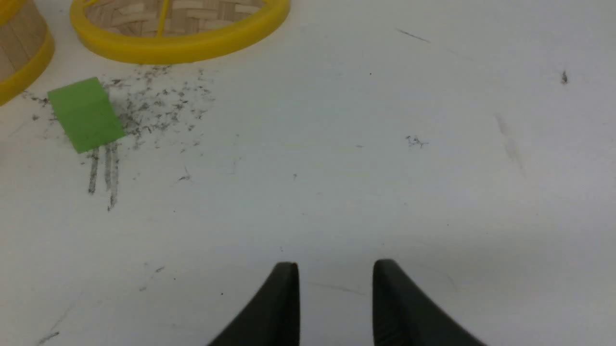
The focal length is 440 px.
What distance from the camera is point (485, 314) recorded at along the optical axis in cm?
20.0

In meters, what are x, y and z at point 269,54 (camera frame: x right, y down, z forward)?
(-0.031, -0.098, 0.344)

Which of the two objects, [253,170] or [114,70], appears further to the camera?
[114,70]

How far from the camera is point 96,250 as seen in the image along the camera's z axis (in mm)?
228

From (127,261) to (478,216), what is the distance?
18.5 centimetres

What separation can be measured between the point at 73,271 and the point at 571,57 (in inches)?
14.21

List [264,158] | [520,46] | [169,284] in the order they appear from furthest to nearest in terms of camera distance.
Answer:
1. [520,46]
2. [264,158]
3. [169,284]

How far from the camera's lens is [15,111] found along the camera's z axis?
12.12 inches

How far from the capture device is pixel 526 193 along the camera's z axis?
245 mm

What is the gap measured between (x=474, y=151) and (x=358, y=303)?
12.6cm

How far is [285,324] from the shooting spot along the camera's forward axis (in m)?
0.090

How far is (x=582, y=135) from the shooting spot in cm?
27.4

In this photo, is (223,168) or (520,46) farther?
(520,46)

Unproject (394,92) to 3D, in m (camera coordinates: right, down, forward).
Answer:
(0.060, -0.061, 0.307)

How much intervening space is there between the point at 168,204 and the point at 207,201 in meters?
0.022

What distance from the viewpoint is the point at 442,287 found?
21.0 cm

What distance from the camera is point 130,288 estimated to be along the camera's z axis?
0.212 meters
